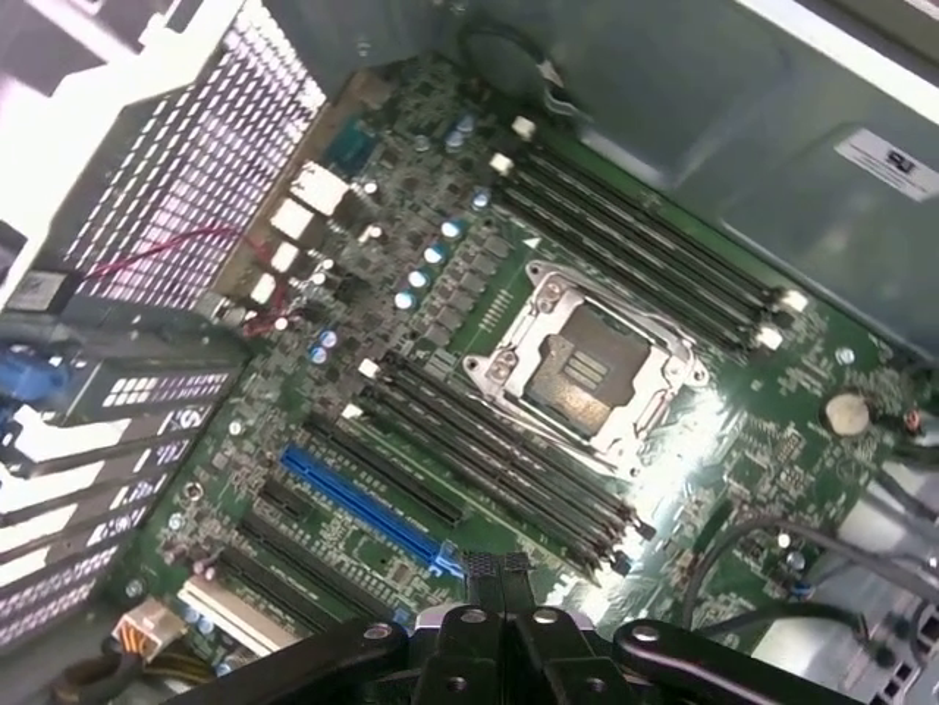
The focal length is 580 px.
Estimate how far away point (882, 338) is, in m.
0.27
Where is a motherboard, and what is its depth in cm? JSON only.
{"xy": [520, 356], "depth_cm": 27.6}
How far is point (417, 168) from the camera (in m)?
0.29
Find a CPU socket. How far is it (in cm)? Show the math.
Location: (589, 367)
Opposite edges: (516, 319), (662, 417)
Span in the image = √((662 − 516)² + (417 − 319)²) = 176 px
Actual span ≈ 8.4 cm
Distance from the camera = focal length × actual span ÷ span in the image = 580 × 8.4 ÷ 176 = 27.7 cm
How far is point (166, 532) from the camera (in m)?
0.30
